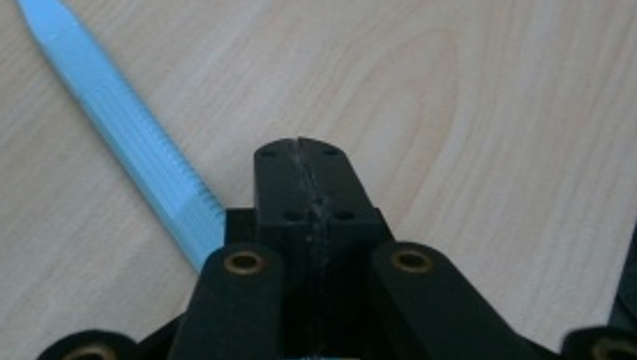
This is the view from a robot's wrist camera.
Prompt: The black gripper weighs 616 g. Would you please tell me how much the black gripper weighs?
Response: The black gripper weighs 616 g.

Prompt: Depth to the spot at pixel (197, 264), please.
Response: 11 centimetres

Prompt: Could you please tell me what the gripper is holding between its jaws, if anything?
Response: Nothing

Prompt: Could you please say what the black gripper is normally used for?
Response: Grasping and moving objects

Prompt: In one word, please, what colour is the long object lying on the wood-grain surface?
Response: Blue

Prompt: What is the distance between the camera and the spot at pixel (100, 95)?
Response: 12 centimetres

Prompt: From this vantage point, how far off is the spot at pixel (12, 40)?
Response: 12 centimetres

